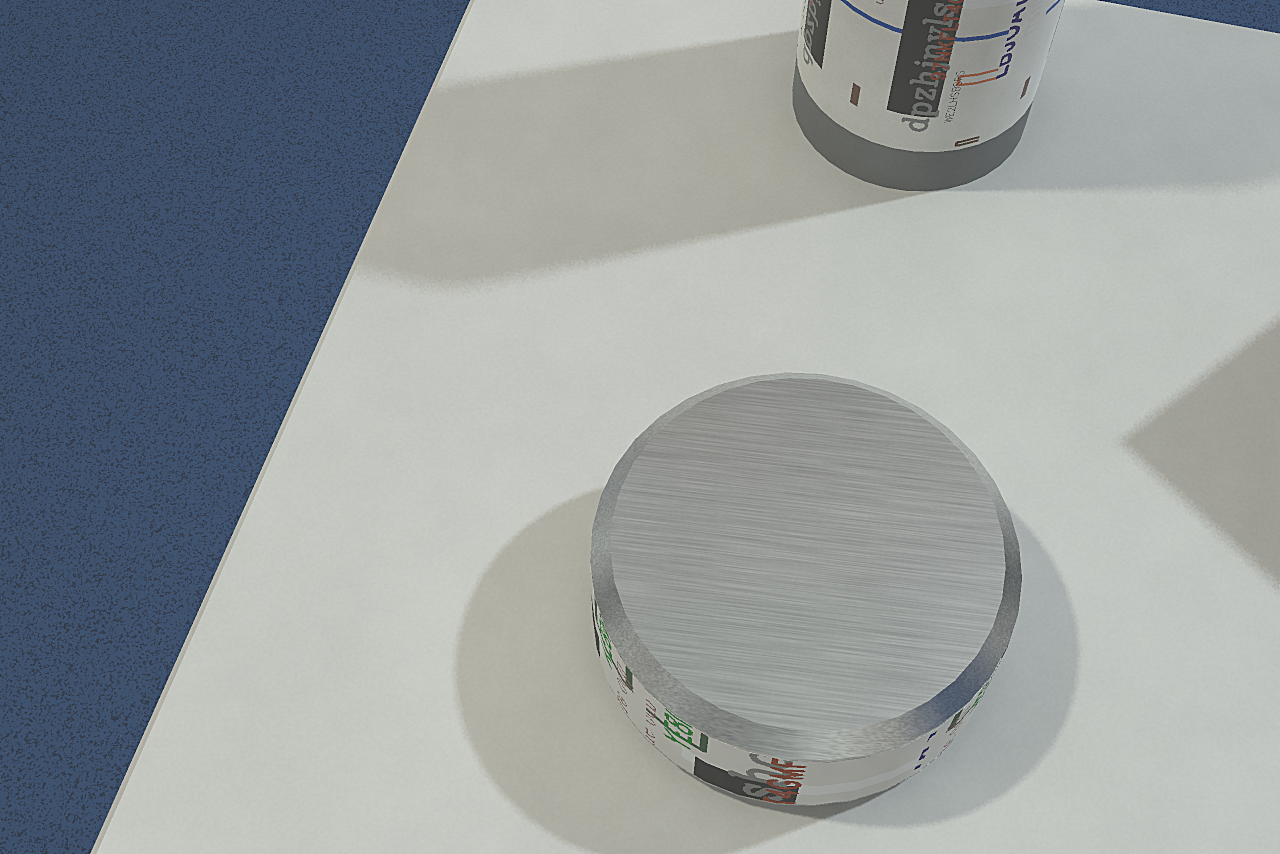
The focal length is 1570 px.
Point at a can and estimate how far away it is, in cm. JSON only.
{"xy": [801, 587], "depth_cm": 30.1}
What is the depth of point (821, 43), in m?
0.377
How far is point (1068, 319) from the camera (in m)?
0.377
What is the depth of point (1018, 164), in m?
0.402
